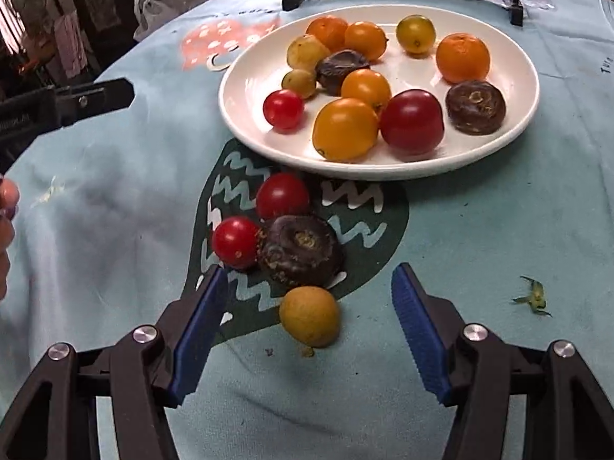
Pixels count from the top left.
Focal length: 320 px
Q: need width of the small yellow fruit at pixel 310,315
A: ~1.0 inches.
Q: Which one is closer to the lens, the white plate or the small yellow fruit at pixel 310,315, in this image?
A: The small yellow fruit.
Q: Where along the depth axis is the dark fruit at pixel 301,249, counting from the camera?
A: ~6.0 inches.
